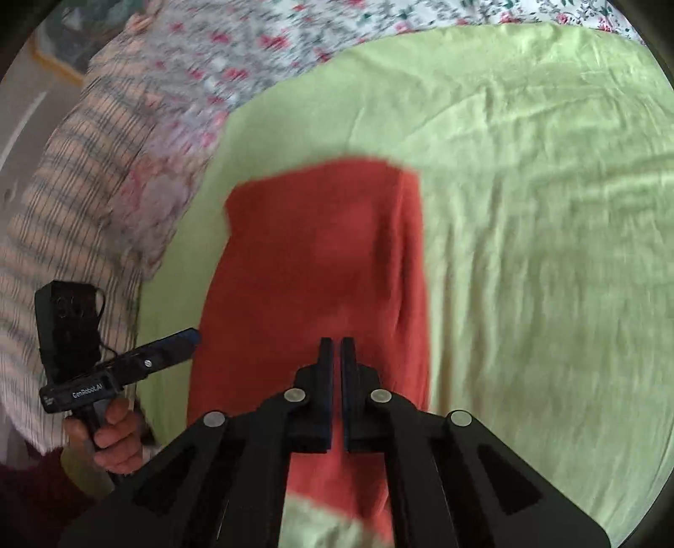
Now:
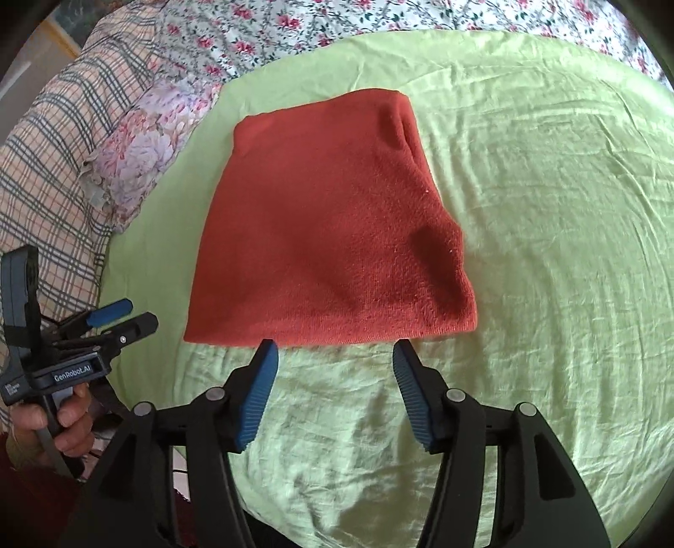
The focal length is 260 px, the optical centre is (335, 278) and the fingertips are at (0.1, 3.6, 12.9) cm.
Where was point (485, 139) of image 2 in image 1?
[527, 242]
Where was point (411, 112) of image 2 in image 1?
[416, 206]
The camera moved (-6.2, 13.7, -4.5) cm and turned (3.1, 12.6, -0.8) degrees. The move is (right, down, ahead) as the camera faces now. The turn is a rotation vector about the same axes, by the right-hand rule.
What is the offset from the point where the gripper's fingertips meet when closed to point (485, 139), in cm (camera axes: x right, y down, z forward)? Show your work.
In image 1: (527, 242)
Lens distortion: too large to triangulate
Depth ≈ 22.0 cm
Right of the camera ≈ 16.5 cm
Down from the camera ≈ -15.2 cm
From the fingertips = (right, down, depth) - fingertips = (16.5, -15.2, 22.0) - (0.1, 3.6, 12.9) = (16.4, -18.8, 9.1) cm
Between the fingers? no
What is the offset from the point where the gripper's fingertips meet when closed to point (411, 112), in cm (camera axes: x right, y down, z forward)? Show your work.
In image 1: (416, 206)
Lens distortion: too large to triangulate
Depth ≈ 22.0 cm
Right of the camera ≈ 7.9 cm
Down from the camera ≈ -17.1 cm
From the fingertips = (right, down, depth) - fingertips = (7.9, -17.1, 22.0) - (0.1, 3.6, 12.9) = (7.8, -20.7, 9.1) cm
Between the fingers? no
